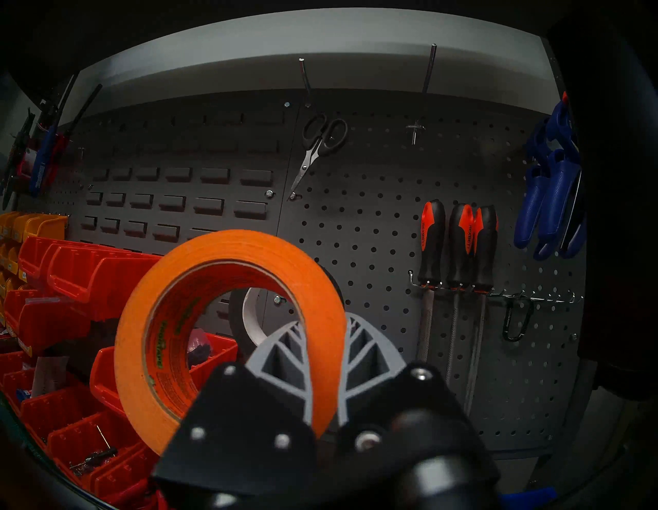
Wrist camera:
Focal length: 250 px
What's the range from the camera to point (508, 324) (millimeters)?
284 millimeters
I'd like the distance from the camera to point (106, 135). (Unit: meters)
0.45 meters
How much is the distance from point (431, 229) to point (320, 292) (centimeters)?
23 centimeters
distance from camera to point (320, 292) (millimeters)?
110 millimeters
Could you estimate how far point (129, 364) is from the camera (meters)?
0.10 meters
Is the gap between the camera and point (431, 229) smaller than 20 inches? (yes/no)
yes
